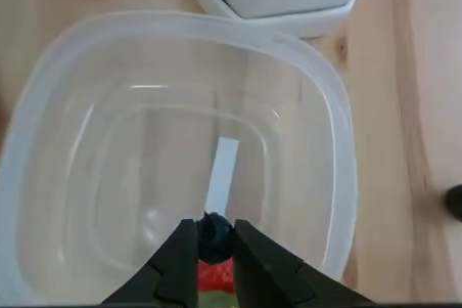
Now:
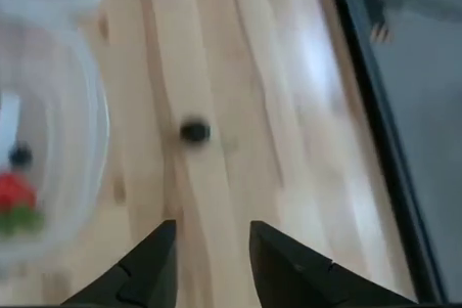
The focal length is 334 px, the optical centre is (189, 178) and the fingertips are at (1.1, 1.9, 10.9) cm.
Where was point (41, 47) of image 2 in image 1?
[265, 78]
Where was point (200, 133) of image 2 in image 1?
out of view
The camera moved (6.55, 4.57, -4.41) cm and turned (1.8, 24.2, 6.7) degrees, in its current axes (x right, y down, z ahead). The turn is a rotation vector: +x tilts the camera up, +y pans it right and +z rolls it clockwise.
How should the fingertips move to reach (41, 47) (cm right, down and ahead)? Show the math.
Same point in image 1: (265, 78)
Lens distortion: small
With the camera's turn undone = (265, 78) rotated by (-1.8, -24.2, -6.7) degrees = (110, 90)
Parallax in x = 110 - 41 = 69 px
Pixels from centre = 110 - 189 = -79 px
Depth = (focal length * move right - pixels from centre * move ahead) / parallax = (334 * 6.55 - (-79) * (-4.41)) / 69 = (2187.7 - 348.39) / 69 = 1839.31 / 69 = 26.7 cm
Right of the camera: about -12.0 cm
Down from the camera: about -10.6 cm
Offset = (right, down, depth) - fingertips = (-12.0, -10.6, 26.7) - (1.1, 1.9, 10.9) = (-13.1, -12.5, 15.8) cm
Between the fingers? no
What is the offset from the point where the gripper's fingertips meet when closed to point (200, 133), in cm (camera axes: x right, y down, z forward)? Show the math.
Same point in image 1: out of view, so can't triangulate
Depth by eye: about 27.0 cm
Right of the camera = (x - centre x) * depth / focal length = (200 - 189) * 27.0 / 334 = 0.9 cm
Down from the camera = (y - centre y) * depth / focal length = (133 - 178) * 27.0 / 334 = -3.6 cm
Offset = (right, down, depth) - fingertips = (0.9, -3.6, 27.0) - (1.1, 1.9, 10.9) = (-0.2, -5.5, 16.1) cm
Between the fingers? no
